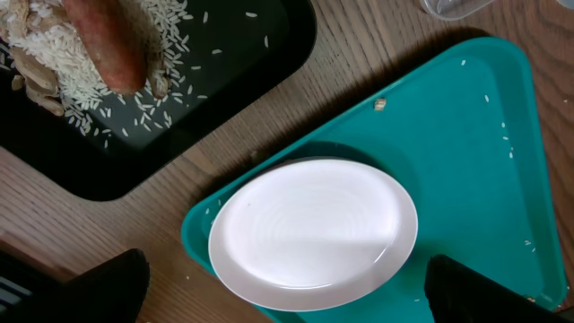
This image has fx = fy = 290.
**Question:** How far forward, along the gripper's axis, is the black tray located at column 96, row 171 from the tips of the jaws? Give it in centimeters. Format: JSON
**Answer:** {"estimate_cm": 11.1}

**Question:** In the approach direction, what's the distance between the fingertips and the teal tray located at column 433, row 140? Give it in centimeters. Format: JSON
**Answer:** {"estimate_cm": 15.4}

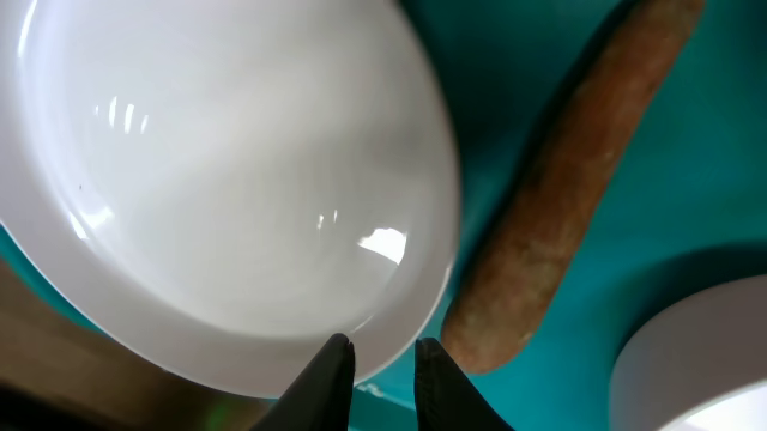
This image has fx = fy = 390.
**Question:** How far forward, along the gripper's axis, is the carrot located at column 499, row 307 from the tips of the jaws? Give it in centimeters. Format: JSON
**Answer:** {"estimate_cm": 2.3}

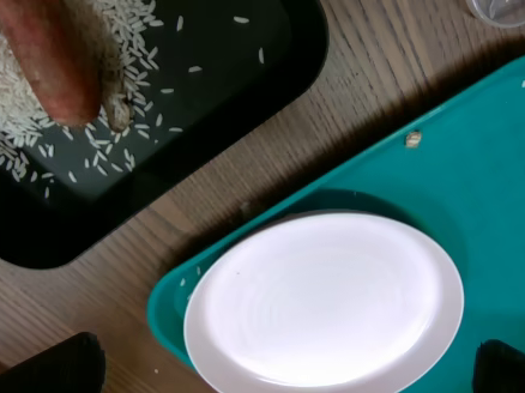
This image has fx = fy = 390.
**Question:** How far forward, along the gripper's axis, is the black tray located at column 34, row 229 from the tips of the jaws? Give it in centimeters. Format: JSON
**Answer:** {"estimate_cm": 11.1}

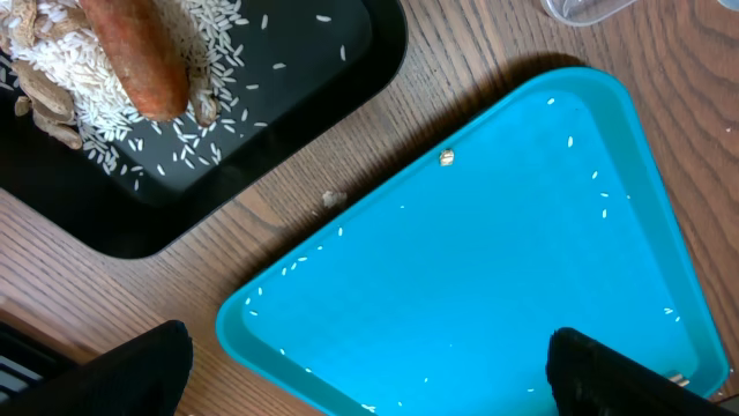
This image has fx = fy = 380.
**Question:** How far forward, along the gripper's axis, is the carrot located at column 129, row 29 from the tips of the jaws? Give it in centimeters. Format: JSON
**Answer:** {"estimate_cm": 9.4}

